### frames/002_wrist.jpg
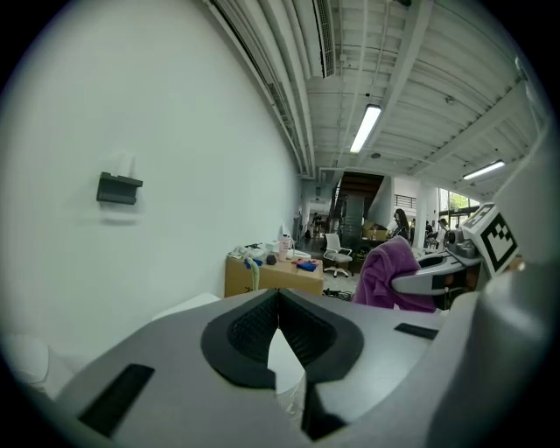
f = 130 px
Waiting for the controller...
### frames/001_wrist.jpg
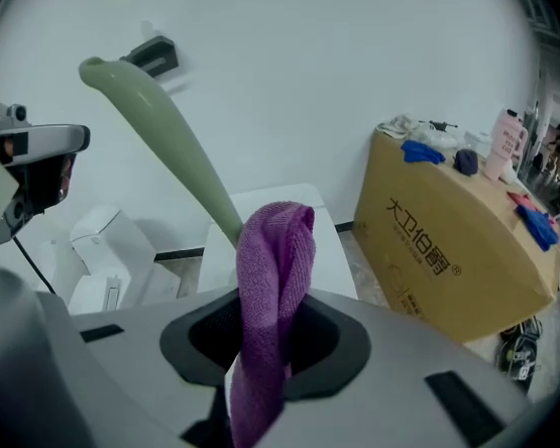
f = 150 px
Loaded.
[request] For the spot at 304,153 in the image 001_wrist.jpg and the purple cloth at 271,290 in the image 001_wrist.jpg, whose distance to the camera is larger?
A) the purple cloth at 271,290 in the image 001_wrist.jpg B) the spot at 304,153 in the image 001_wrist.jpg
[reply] B
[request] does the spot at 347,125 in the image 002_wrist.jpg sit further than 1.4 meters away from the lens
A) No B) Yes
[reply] B
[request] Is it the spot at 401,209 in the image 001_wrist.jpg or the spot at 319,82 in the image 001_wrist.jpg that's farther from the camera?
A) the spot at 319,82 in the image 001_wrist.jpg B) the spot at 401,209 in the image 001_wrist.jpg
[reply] B
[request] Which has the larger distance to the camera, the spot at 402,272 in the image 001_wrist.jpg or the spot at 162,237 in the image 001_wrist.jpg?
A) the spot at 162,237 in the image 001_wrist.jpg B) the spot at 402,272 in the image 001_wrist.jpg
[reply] A
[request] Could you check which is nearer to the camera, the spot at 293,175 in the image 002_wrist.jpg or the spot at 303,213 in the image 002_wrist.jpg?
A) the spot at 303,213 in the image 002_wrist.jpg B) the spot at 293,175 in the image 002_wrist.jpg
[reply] B
